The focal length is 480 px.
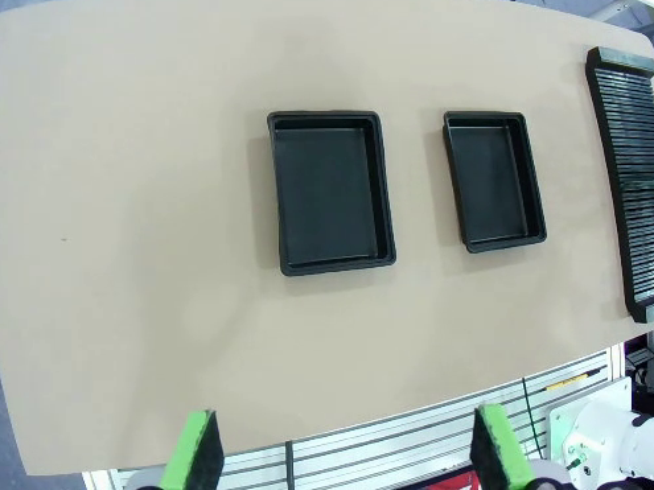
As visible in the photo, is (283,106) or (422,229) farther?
(422,229)

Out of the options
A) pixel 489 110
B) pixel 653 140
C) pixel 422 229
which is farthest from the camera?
pixel 653 140

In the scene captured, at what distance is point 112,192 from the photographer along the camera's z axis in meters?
0.511

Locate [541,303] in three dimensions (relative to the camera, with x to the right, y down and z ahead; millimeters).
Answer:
(317, 84, 653)

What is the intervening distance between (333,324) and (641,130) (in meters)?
0.661

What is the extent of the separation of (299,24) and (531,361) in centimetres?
57.6

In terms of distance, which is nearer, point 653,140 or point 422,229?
point 422,229

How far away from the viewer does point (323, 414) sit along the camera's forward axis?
0.558 metres

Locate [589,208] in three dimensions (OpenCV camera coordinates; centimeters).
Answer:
(42.6, -6.5, 69.4)

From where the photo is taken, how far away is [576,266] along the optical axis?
67.8 cm

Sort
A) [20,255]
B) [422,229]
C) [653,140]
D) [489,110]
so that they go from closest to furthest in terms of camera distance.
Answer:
[20,255] < [422,229] < [489,110] < [653,140]

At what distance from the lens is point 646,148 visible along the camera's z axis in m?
0.722

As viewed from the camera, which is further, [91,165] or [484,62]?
[484,62]

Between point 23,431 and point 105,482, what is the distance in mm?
196

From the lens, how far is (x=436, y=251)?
61.2 centimetres

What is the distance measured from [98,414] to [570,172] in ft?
2.465

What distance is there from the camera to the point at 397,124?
61.0 centimetres

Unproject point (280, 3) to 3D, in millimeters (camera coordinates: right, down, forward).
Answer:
(-64, -323, 580)

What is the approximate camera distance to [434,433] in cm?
73.6

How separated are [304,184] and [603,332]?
540 mm

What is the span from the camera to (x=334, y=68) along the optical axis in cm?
59.3

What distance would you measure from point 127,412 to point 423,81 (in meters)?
0.571

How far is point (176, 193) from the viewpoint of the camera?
0.531 meters
